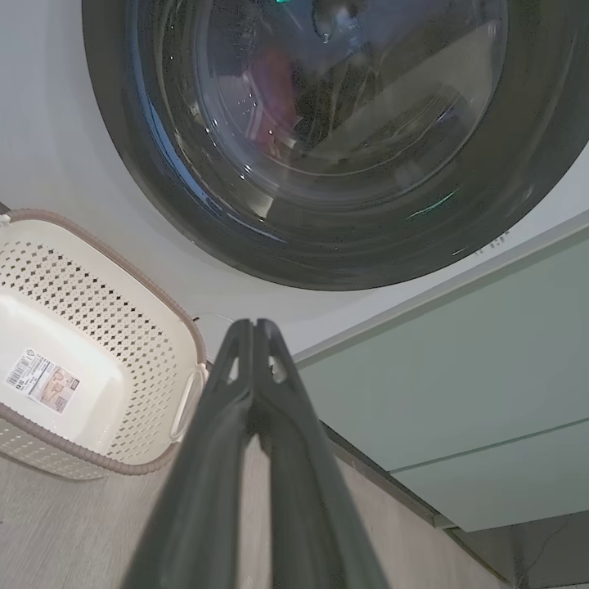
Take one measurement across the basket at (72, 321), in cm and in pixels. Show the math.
Real span ≈ 25.0 cm
Edge pixels: (0, 451), (112, 252)
Apparent span = √((112 − 0)² + (451 − 252)²) = 228 px
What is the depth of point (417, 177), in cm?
45.5
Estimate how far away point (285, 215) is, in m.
0.487
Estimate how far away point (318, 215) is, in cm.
49.1
